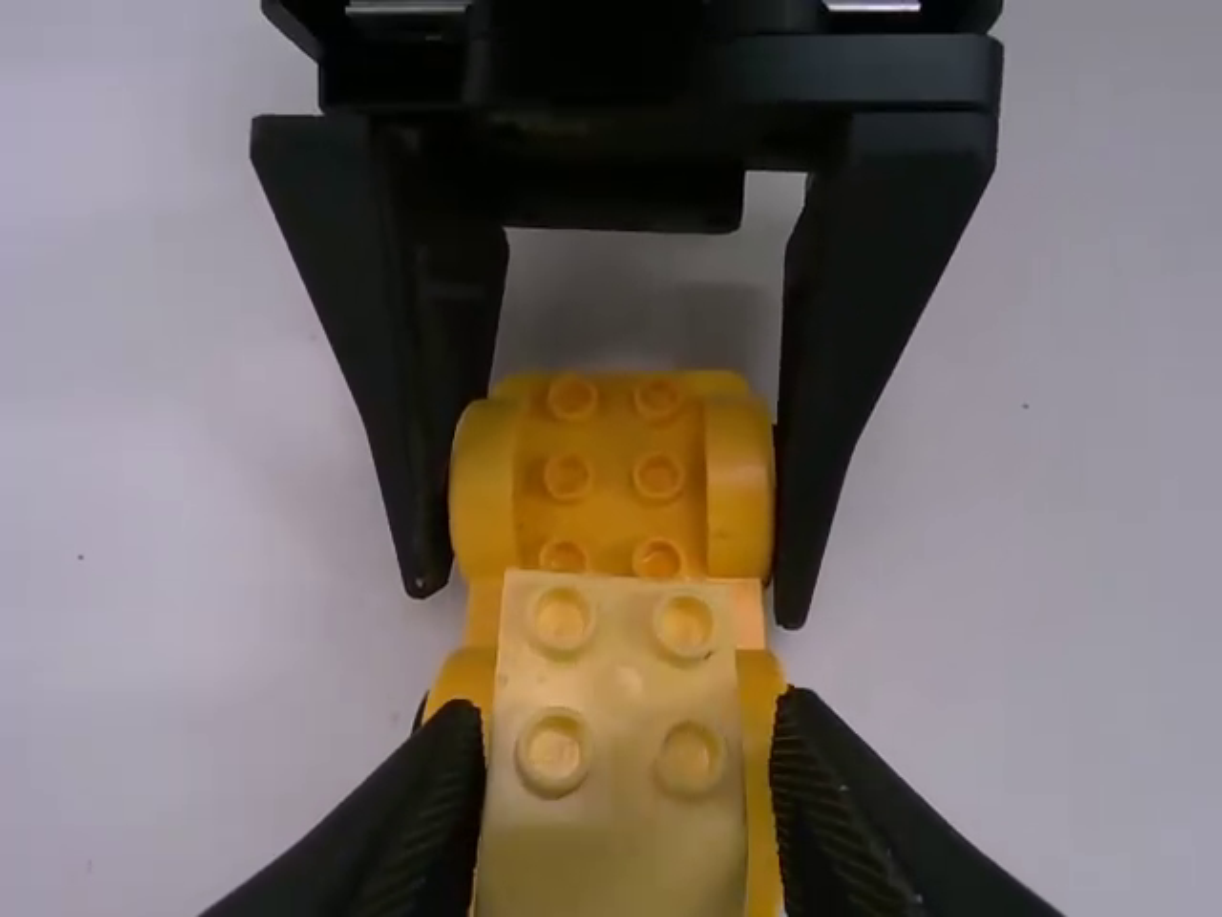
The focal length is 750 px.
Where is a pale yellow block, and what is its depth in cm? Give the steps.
Location: (613, 807)
Endpoints: (491, 744), (741, 744)
Span in pixels = 741 - 491 = 250 px
Physical span ≈ 3.0 cm
Depth = focal length × physical span / span in pixels = 750 × 3.0 / 250 = 9.0 cm
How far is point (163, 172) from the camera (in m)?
0.20
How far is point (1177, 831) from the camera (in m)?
0.13
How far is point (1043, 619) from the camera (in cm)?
14.6
